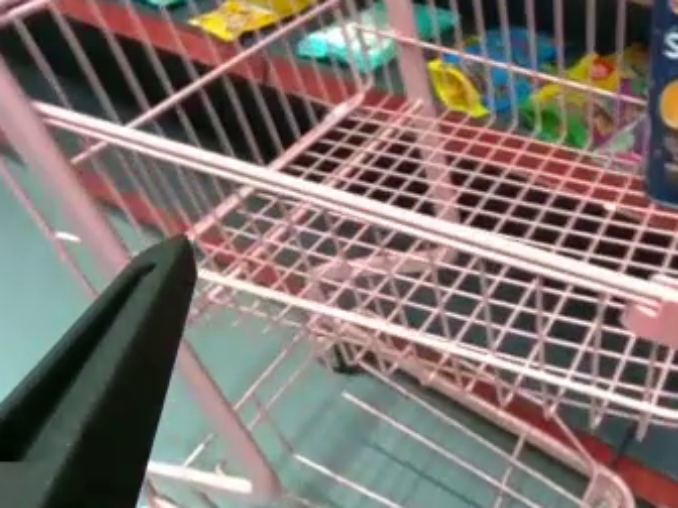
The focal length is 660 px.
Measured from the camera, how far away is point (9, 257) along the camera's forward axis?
1.498 meters

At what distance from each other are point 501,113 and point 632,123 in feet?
0.485

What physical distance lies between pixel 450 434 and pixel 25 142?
773mm

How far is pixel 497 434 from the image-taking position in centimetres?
97.8

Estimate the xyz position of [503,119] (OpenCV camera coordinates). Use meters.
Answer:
(0.196, -0.156, 0.763)

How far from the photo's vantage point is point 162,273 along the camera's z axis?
11.8 cm

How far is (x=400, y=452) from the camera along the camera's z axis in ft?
3.241

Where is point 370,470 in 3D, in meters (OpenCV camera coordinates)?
(0.053, 0.328, 0.976)

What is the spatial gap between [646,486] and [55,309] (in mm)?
1115

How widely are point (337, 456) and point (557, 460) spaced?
13.02 inches

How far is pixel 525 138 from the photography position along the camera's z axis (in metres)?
0.728

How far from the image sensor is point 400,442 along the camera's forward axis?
99.9 cm

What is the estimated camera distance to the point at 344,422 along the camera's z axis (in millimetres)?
1041

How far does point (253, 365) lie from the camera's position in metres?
1.148

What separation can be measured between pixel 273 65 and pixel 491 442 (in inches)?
24.94

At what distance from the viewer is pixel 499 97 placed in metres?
0.770

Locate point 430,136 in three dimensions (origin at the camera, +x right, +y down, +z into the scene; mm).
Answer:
(104, -126, 712)
